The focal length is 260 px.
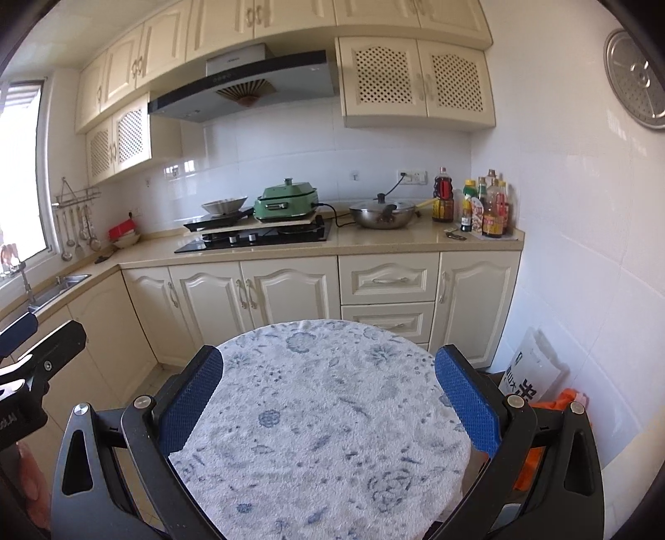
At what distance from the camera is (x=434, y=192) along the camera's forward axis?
1224mm

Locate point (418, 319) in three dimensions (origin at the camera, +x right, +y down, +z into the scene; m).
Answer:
(0.397, 0.199, 1.048)

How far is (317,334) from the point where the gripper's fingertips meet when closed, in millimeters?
481

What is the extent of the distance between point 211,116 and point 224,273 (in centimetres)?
101.2

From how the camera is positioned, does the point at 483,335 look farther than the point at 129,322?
No

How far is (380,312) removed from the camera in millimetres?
1050

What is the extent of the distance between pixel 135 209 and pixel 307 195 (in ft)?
5.011

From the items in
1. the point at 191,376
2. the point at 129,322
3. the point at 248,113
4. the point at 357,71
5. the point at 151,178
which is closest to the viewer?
the point at 191,376

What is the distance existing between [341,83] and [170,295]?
4.271 feet

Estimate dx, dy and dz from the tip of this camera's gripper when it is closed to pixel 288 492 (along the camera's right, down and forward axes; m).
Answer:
(-0.051, 0.255, 0.118)

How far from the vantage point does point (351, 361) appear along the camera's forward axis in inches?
19.73

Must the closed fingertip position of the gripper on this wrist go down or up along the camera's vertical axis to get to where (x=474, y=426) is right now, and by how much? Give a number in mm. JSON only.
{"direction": "down", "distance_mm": 18}

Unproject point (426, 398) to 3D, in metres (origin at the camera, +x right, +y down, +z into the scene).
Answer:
(0.174, 0.217, 0.384)

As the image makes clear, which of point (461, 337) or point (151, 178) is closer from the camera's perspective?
point (461, 337)

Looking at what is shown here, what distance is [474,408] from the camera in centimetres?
7.0

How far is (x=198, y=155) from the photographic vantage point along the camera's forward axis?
139.9 centimetres

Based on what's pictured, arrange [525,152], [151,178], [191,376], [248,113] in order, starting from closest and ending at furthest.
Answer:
1. [191,376]
2. [525,152]
3. [248,113]
4. [151,178]

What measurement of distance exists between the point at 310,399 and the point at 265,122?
145.5 cm

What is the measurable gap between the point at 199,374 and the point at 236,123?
5.341ft

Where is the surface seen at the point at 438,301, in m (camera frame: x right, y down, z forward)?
(0.473, 0.117, 1.006)

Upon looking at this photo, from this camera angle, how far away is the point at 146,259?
3.594 feet

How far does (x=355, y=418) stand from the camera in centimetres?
36.6

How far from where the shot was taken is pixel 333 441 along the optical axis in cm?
32.8

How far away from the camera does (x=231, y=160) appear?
1401mm

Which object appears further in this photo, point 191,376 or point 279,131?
point 279,131

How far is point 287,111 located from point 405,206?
876 mm

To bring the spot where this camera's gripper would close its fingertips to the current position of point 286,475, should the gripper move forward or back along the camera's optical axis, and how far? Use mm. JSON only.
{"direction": "forward", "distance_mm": 144}
